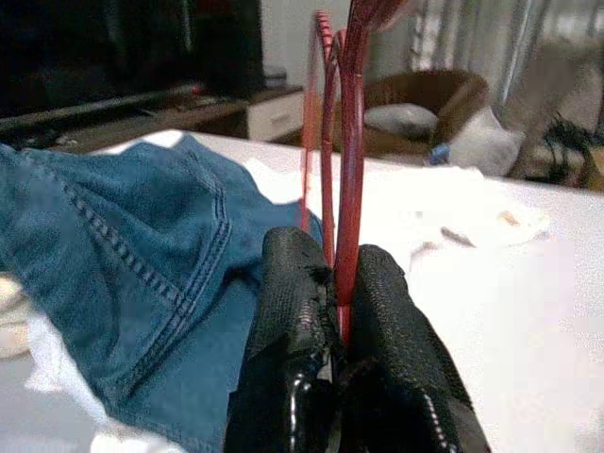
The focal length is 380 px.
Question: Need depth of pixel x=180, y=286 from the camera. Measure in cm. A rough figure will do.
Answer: Approx. 26 cm.

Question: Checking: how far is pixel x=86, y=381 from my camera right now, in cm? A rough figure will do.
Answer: Approx. 22 cm.

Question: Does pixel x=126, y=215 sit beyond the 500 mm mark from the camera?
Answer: No.

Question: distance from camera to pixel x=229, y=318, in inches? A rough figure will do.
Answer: Approx. 11 in.

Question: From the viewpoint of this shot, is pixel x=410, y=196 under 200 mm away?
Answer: No.

